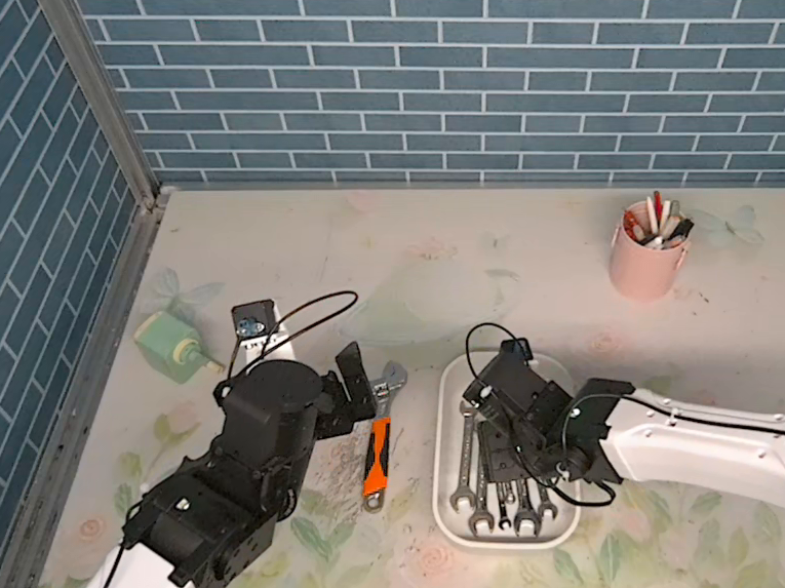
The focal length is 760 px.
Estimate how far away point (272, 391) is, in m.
0.565
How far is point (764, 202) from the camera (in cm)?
123.8
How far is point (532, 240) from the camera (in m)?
1.159
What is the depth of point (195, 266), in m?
1.128
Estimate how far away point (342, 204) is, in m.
1.219
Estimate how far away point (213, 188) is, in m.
1.265
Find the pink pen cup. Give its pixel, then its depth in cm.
(642, 268), 103.6 cm
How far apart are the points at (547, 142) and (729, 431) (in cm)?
72.0
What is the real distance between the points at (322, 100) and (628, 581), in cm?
77.8
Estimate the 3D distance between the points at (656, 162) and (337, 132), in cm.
51.9
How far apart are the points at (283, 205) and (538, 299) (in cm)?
44.4
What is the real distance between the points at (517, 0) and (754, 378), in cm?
59.7
